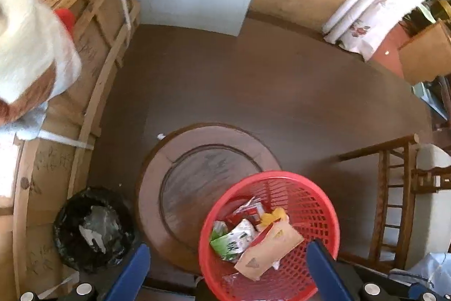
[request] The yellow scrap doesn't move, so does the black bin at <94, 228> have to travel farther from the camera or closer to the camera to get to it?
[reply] Closer.
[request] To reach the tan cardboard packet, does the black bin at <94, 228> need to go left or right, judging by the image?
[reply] Right.
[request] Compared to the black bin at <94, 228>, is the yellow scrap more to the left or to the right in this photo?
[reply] Right.
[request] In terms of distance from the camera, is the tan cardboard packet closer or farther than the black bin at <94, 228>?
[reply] Closer.
